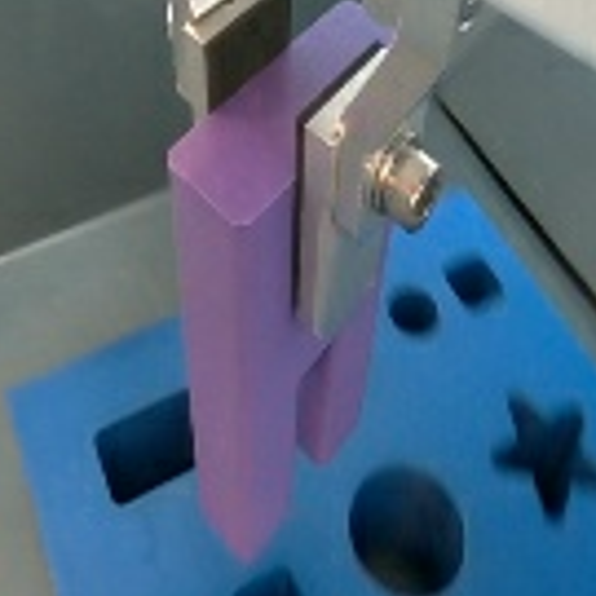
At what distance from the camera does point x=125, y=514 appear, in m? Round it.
0.25 m

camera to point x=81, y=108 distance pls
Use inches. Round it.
15 in

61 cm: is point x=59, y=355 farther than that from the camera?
no

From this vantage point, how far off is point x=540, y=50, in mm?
421 mm

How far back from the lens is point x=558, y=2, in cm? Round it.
7 cm

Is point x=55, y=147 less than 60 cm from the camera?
yes

